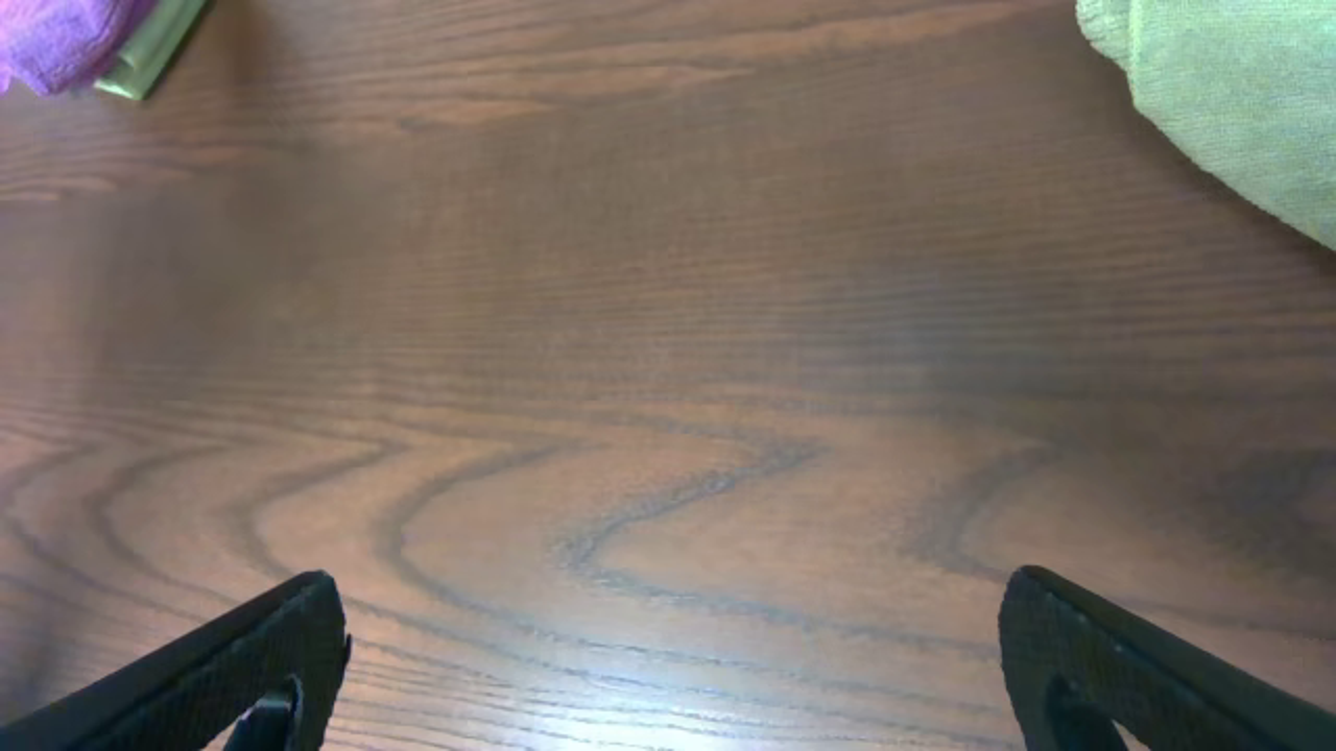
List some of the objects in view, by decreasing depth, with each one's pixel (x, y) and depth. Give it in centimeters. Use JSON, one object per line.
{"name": "green cloth", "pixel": [140, 61], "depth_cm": 46.8}
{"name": "light green cloth", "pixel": [1245, 88], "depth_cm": 22.5}

